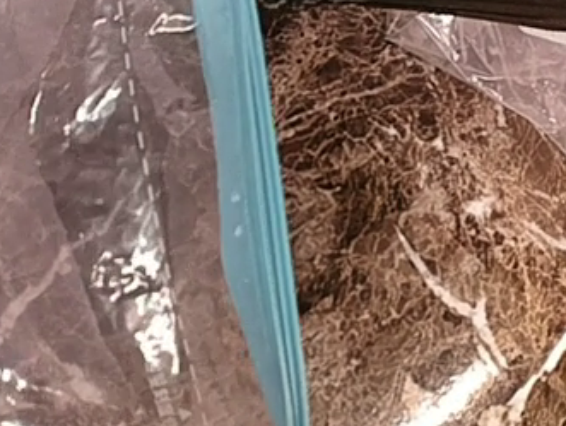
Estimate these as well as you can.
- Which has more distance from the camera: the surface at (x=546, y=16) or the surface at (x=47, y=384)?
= surface at (x=47, y=384)
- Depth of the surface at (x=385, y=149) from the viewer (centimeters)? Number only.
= 22.4
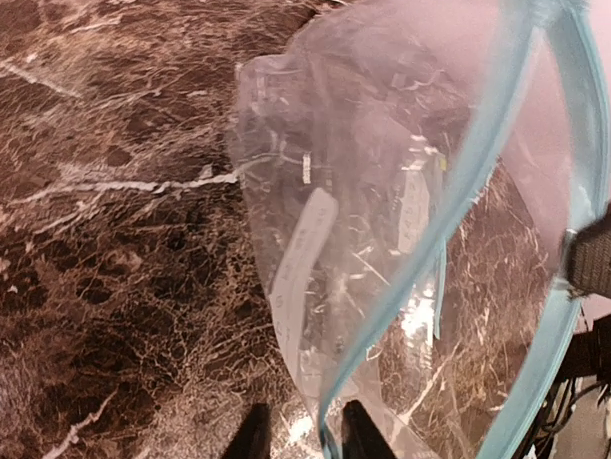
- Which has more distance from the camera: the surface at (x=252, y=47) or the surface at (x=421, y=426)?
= surface at (x=252, y=47)
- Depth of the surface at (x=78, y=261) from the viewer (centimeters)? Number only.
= 15.8
